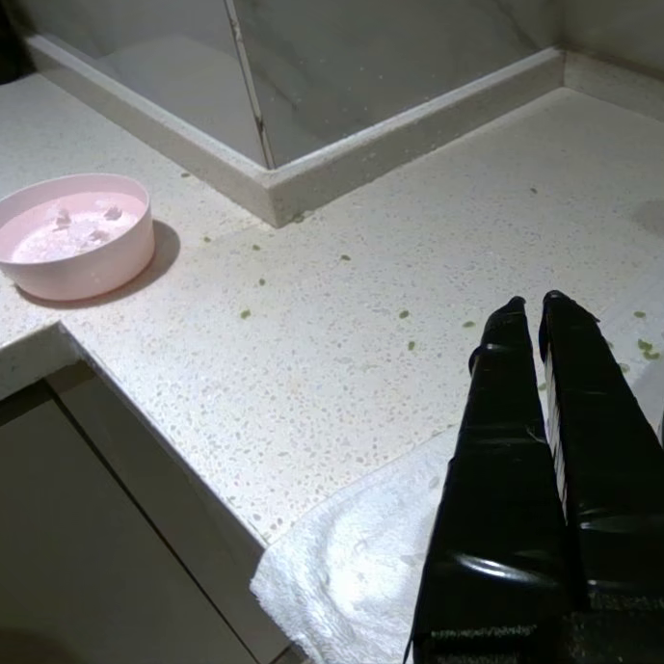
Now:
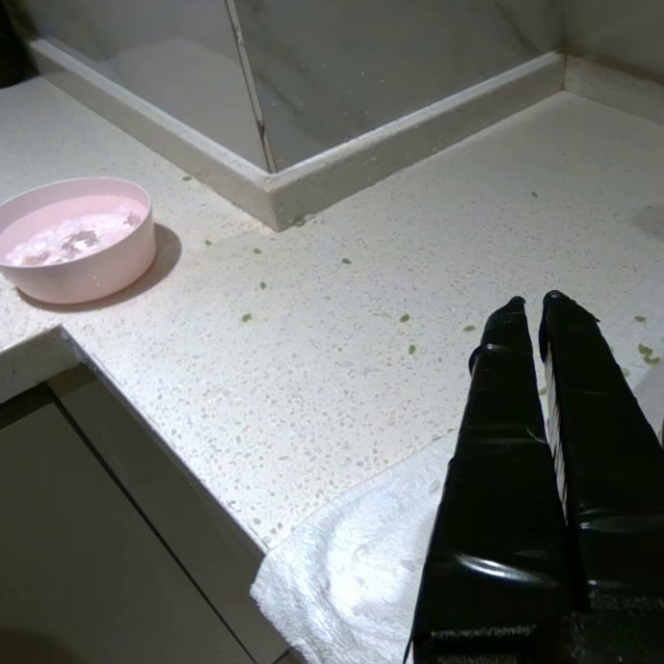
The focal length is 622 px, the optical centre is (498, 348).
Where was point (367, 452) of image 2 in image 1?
[367, 448]
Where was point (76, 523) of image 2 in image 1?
[76, 520]
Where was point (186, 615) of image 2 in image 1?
[186, 612]
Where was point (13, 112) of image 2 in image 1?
[11, 109]
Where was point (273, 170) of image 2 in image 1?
[271, 166]
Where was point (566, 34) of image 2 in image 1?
[564, 29]
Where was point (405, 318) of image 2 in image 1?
[404, 314]
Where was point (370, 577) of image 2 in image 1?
[370, 572]
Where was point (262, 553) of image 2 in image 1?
[262, 548]
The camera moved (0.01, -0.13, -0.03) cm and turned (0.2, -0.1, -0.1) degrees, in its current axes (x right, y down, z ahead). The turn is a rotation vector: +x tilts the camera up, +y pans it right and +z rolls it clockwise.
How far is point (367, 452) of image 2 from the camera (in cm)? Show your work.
Match in image 1: (367, 448)
Lens distortion: small
Corrected for the turn = (367, 448) rotated by (-0.2, 0.1, 0.1) degrees = (368, 450)
Disparity in y = 450 - 452 = -2 px, too small to triangulate
Estimated depth ≈ 37.1 cm
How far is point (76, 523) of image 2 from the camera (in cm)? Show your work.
Match in image 1: (76, 520)
Lens distortion: too large to triangulate
Estimated depth ≈ 55.3 cm
